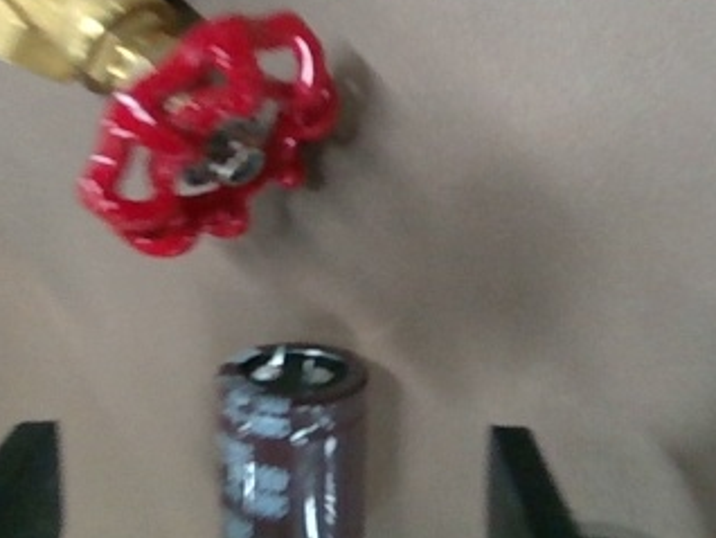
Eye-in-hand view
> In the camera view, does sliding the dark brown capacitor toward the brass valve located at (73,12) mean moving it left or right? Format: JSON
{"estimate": "left"}
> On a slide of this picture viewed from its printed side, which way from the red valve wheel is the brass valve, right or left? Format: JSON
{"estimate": "left"}
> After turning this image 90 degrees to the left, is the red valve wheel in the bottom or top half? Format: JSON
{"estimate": "bottom"}
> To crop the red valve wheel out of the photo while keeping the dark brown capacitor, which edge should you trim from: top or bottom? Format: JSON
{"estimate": "top"}
